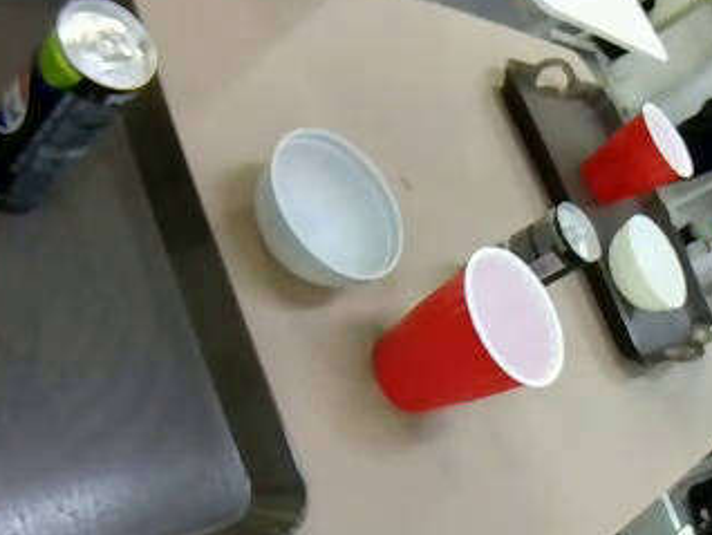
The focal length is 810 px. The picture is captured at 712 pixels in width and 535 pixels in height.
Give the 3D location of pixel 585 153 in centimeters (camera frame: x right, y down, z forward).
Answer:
(29.1, -14.9, 100.6)

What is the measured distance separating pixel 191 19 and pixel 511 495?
1.445 ft

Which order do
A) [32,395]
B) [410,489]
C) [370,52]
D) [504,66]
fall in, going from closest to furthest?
[32,395] → [410,489] → [370,52] → [504,66]

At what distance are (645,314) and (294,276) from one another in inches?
21.39

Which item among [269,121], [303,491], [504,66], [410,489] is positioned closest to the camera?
[303,491]

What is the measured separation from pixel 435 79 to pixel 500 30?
0.789 ft

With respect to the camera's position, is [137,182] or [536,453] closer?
[137,182]

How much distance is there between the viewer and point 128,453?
0.400 meters

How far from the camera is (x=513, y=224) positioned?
2.599 ft

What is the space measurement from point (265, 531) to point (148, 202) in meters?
0.205

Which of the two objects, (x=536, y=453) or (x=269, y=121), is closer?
(x=269, y=121)

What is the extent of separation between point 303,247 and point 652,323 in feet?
1.940

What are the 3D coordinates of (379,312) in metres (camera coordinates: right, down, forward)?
(0.017, 0.032, 0.592)

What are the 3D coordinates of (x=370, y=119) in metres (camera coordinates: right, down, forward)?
(0.011, -0.128, 0.697)

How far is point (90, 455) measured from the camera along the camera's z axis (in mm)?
385

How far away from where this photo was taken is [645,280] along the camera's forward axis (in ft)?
2.723

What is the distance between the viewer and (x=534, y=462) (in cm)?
64.2

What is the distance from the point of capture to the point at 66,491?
14.40 inches

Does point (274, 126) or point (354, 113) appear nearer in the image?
point (274, 126)

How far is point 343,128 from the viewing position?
0.663m

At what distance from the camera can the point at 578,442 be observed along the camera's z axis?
0.707 m

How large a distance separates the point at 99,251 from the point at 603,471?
50.1 cm

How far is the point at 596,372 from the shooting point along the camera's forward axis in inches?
30.89
